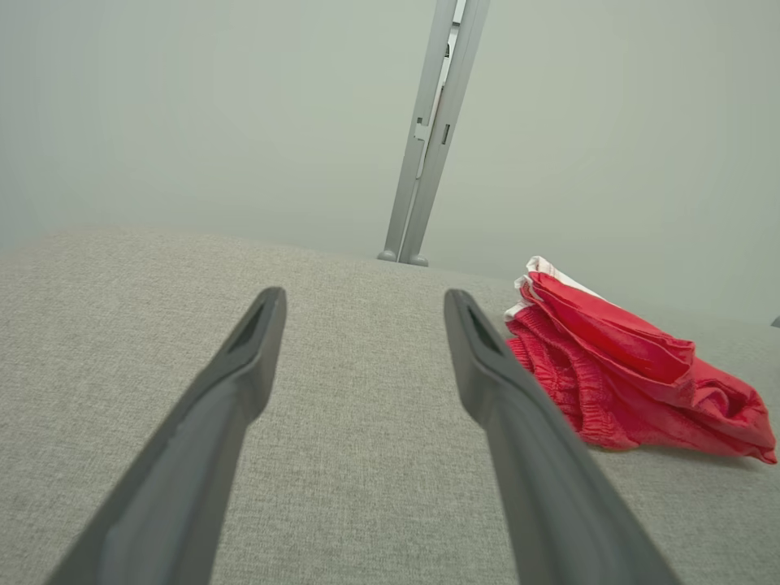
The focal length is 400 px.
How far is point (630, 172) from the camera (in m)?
0.739
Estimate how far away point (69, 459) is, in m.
0.204
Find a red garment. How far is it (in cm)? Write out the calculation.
Position in the image: (634, 373)
Edges: (604, 448), (668, 334)
Apparent size = √((668 - 604)² + (448 - 334)²) = 131 px
Actual size ≈ 8.4 cm
Distance from the camera = focal length × actual size / apparent size = 400 × 8.4 / 131 = 25.6 cm
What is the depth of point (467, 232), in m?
0.799
